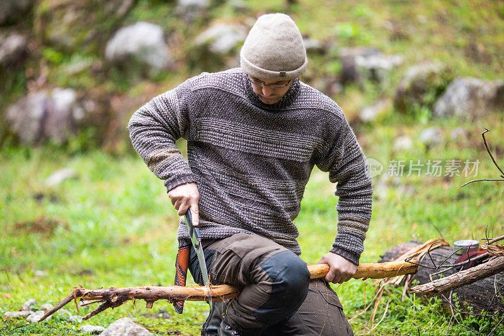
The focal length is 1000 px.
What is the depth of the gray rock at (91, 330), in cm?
555.9
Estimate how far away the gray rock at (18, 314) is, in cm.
586.3
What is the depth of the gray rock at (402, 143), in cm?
1226.6
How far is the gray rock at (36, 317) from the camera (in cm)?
577.3
